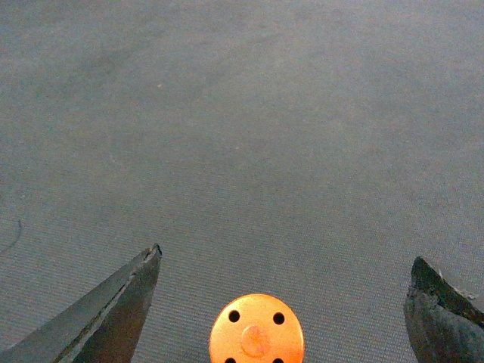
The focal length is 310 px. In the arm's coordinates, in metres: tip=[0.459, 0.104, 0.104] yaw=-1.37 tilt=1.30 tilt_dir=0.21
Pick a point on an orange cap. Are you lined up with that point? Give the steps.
Orange cap: pixel (255, 329)
Spot straight below the gripper: (272, 324)
Gap right in the picture ≈ -0.007 m
Gap up in the picture ≈ -0.002 m
Picture right, in the arm's axes = (cos(yaw), sin(yaw)) = (cos(-1.37), sin(-1.37)) = (0.199, -0.980)
Picture up, in the arm's axes = (-sin(yaw), cos(yaw)) = (0.980, 0.199)
Move = gap right · picture right + gap up · picture up = -0.007 · (0.199, -0.980) + (-0.002) · (0.980, 0.199) = (-0.003, 0.006) m
New position = tip + move = (0.459, 0.104) + (-0.003, 0.006) = (0.456, 0.110) m
Distance to move = √((-0.003)² + 0.006²) = 0.007 m
Lined up (within 0.02 m)? 0.007 < 0.02, so yes
